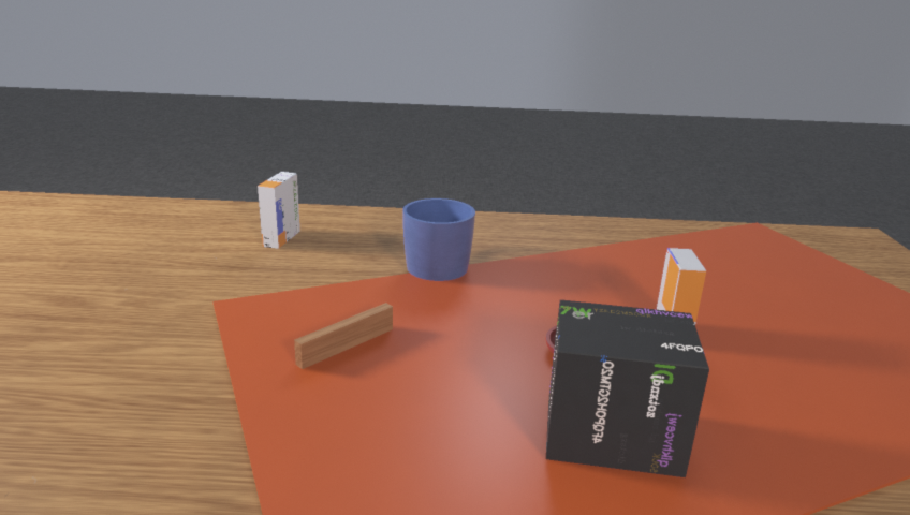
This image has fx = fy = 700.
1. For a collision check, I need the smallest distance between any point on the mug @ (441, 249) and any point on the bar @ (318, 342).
0.102 m
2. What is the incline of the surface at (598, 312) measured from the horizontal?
0 degrees
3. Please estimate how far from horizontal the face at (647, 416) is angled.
90 degrees
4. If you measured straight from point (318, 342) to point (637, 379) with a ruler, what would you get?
0.266 m
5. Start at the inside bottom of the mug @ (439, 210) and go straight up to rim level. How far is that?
0.063 m
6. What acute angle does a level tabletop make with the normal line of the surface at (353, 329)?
1 degree
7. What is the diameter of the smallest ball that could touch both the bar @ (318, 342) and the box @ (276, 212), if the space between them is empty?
0.222 m
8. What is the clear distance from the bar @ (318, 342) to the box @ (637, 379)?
0.165 m
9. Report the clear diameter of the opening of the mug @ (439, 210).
0.070 m
